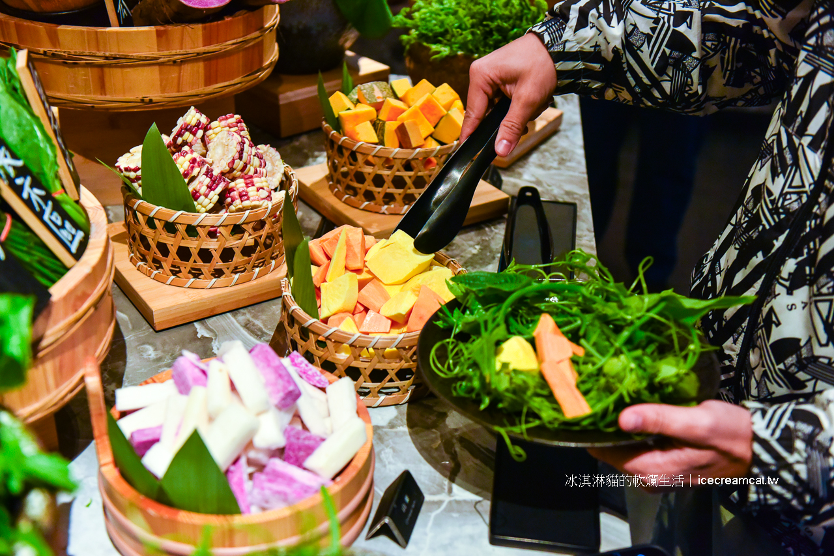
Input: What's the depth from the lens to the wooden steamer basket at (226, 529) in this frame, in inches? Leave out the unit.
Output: 24
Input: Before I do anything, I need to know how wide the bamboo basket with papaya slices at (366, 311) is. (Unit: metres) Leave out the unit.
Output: 0.16
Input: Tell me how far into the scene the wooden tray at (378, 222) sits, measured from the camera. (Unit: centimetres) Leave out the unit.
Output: 108
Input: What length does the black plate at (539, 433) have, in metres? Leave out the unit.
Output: 0.22
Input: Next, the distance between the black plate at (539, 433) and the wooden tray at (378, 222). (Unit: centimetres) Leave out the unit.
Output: 47
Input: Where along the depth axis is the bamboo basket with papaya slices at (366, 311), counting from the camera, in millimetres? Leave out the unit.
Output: 836
